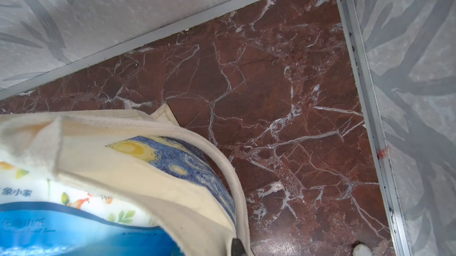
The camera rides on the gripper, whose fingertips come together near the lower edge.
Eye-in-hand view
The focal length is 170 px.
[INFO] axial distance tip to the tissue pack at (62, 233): 2.2 cm
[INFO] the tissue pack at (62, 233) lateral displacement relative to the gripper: 11.7 cm to the left
